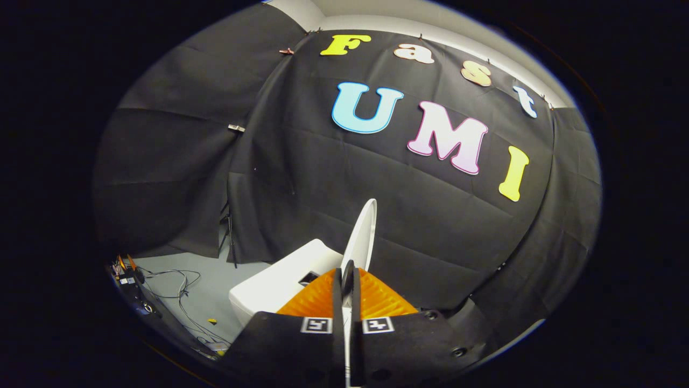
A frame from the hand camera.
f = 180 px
i need the depth for the thin stand leg at x=230, y=240
Give it in cm.
Answer: 100.8
Distance, the black cloth wall at x=430, y=231 to the grey floor at x=216, y=274 in cm?
Answer: 137.9
Judge whether the white toilet tank at x=280, y=283 lies more than 60 centimetres away from the camera. (yes/no)
Answer: No.
Tell me the distance between the thin stand leg at x=230, y=240 and the white toilet tank at x=280, y=283. Give it in cm.
Answer: 99.9
The black cloth wall at x=430, y=231 is less than 40 centimetres from camera, true? (yes/no)
Answer: No.
What's the additional depth of the grey floor at x=216, y=274 compared with the point at x=318, y=243 in cm?
Answer: 35.5
